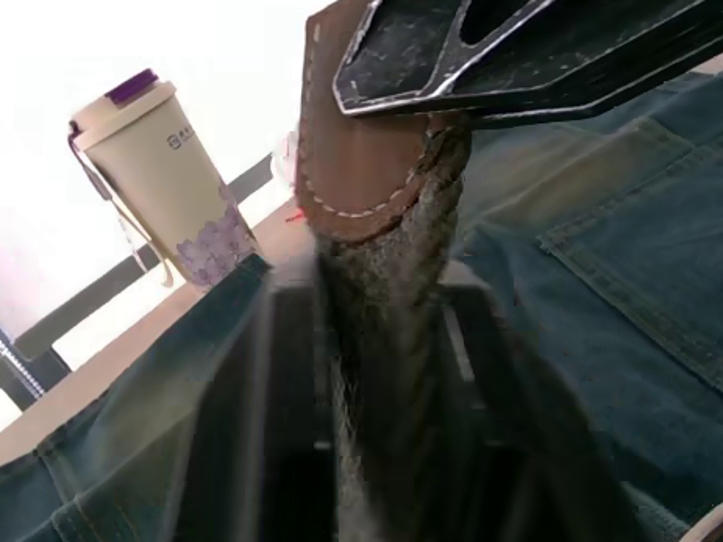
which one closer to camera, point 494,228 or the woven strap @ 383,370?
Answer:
The woven strap @ 383,370.
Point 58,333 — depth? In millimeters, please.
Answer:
665 mm.
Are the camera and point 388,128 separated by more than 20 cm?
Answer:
No.
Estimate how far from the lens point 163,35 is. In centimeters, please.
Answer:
73.2 cm.
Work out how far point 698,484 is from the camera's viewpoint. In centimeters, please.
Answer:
18.7 cm.
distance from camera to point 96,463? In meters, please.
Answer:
0.365 m.
